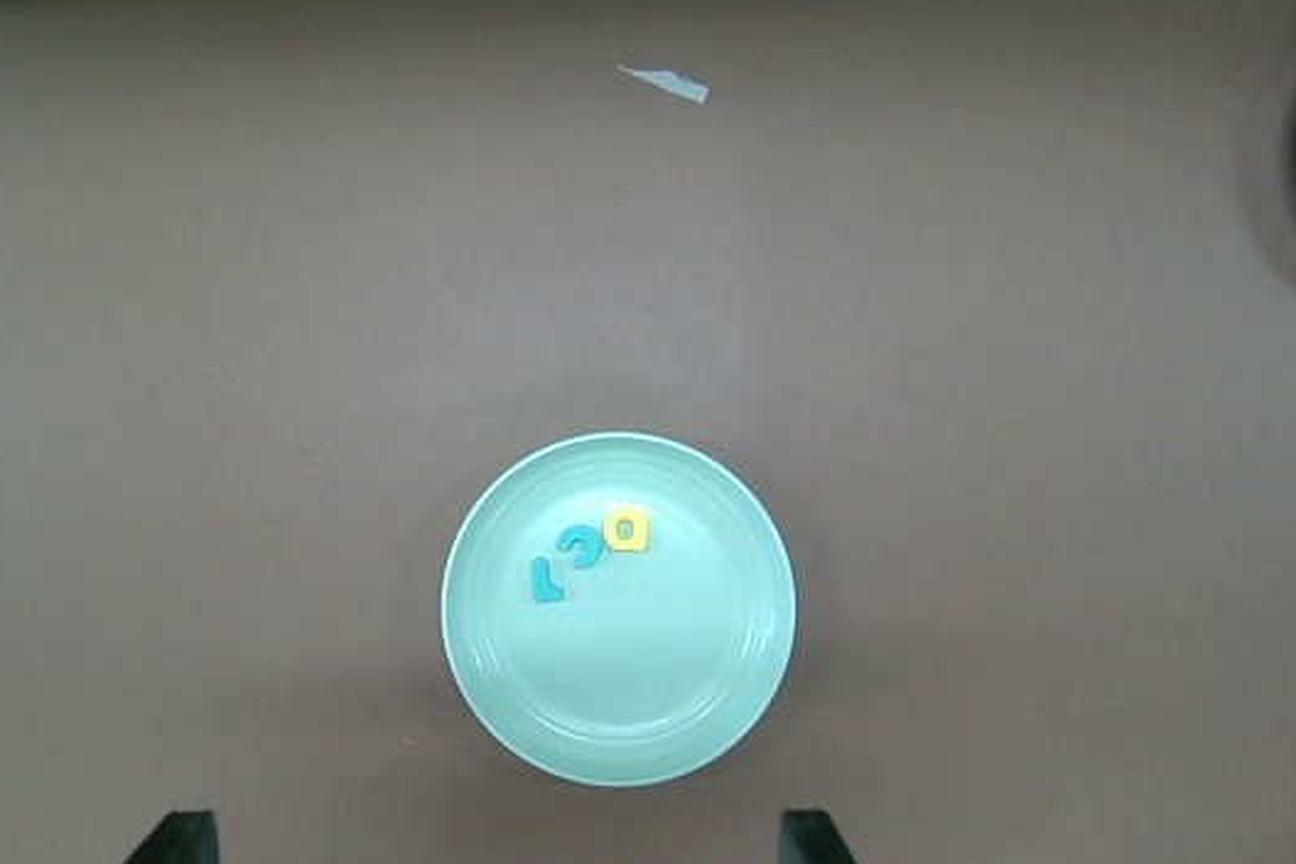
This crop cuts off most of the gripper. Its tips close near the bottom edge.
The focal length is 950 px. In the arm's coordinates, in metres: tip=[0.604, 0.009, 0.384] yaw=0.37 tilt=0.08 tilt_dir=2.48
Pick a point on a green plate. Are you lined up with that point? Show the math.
Green plate: at (617, 595)
Going straight down, the gripper lands at: (574, 567)
Gap right in the picture ≈ 0.025 m
Gap up in the picture ≈ -0.016 m
Picture right, in the arm's axes = (cos(yaw), sin(yaw)) = (cos(0.37), sin(0.37)) = (0.932, 0.362)
Picture up, in the arm's axes = (-sin(yaw), cos(yaw)) = (-0.362, 0.932)
Move = gap right × picture right + gap up × picture up = 0.025 × (0.932, 0.362) + (-0.016) × (-0.362, 0.932) = (0.029, -0.006) m
Target = tip + move = (0.604, 0.009) + (0.029, -0.006) = (0.633, 0.003) m
Distance to move = √(0.029² + (-0.006)²) = 0.030 m
Lined up (within 0.02 m)? 0.030 ≥ 0.02, so no
